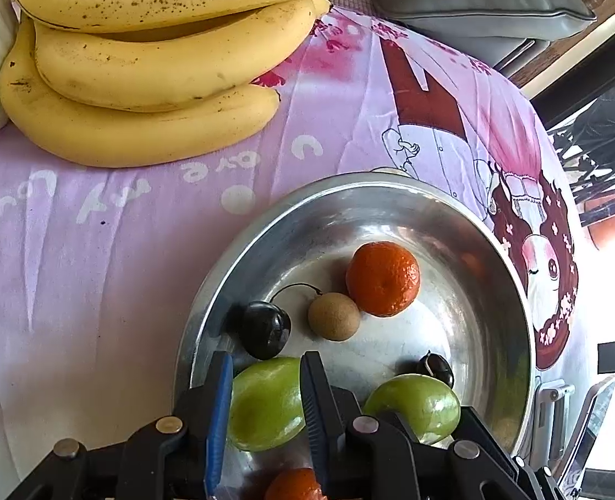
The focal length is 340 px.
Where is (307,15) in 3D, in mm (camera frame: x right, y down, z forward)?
(5, -141, 168)

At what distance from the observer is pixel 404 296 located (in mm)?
168

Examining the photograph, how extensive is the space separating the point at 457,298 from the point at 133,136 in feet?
0.747

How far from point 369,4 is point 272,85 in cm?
22.6

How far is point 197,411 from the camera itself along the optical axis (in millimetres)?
78

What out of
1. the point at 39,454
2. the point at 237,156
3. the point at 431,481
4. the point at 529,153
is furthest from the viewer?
the point at 529,153

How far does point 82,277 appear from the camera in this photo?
14.5cm

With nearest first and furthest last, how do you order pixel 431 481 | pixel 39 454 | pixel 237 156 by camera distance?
pixel 431 481 < pixel 39 454 < pixel 237 156

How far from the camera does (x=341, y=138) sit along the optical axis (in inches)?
8.83

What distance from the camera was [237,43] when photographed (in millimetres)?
147

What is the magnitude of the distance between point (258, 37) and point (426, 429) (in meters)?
0.208

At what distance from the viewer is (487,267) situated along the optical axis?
21.2 cm

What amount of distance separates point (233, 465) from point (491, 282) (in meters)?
0.201

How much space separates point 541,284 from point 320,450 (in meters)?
0.282

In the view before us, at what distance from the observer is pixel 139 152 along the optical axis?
0.531ft

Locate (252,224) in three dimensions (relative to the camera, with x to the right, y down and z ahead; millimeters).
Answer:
(-25, -12, 152)

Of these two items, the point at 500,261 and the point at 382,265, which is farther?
the point at 500,261

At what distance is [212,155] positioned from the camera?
0.190 metres

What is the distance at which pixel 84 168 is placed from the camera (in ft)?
0.525

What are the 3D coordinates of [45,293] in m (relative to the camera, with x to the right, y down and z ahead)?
(-0.134, 0.020, 0.135)

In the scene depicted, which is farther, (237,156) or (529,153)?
(529,153)

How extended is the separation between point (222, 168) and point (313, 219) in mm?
63
